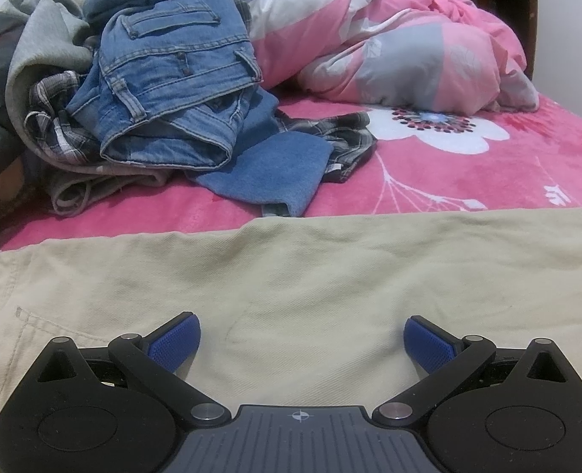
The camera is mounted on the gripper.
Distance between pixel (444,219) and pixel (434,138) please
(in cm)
22.3 centimetres

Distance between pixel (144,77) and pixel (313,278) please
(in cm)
26.6 centimetres

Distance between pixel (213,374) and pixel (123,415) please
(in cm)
6.9 centimetres

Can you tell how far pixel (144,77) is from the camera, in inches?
10.6 inches

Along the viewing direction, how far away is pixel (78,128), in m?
0.258 metres

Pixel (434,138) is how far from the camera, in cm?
35.8 centimetres

